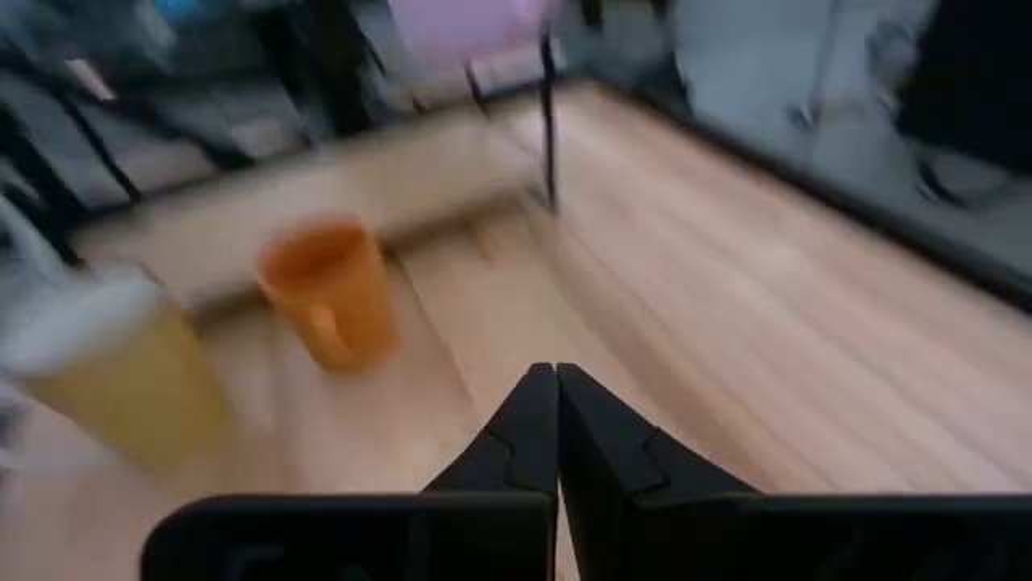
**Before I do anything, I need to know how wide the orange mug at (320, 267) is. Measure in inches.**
The orange mug at (320, 267): about 2.9 inches.

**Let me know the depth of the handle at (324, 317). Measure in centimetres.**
About 34.9 centimetres.

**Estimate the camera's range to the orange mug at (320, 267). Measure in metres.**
0.417 metres, roughly.

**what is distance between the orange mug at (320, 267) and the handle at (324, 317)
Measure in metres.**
Around 0.082 metres, point to point.

